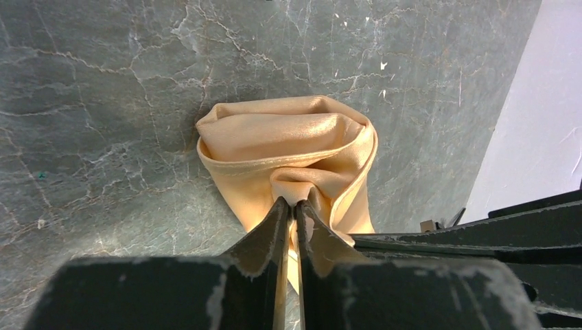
Input: Robot, how far are your fingertips from the cloth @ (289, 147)?
Output: 29 mm
